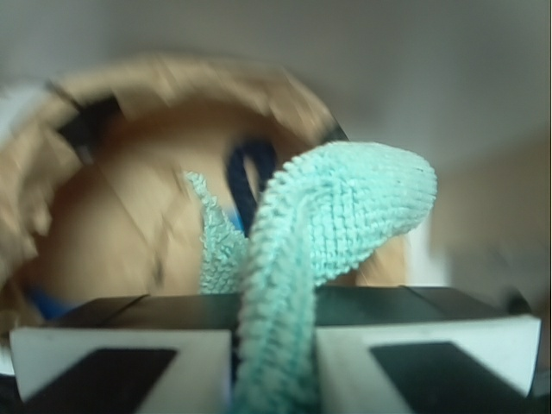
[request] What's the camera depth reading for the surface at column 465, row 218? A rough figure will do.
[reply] 0.32 m
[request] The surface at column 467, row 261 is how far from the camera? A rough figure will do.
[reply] 0.30 m
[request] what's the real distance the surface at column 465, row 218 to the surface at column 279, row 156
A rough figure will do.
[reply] 0.23 m
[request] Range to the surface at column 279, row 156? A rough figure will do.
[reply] 0.27 m
